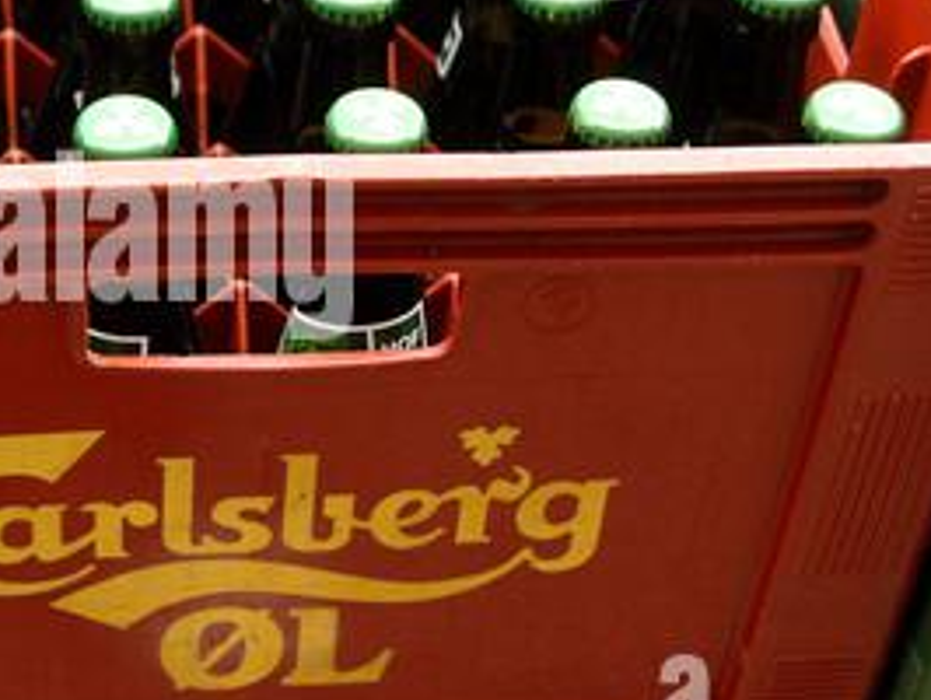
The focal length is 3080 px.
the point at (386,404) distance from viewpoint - 35.9 inches
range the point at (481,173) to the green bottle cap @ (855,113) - 5.8 inches
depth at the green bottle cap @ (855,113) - 36.9 inches
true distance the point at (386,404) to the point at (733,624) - 6.3 inches
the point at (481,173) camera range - 33.7 inches
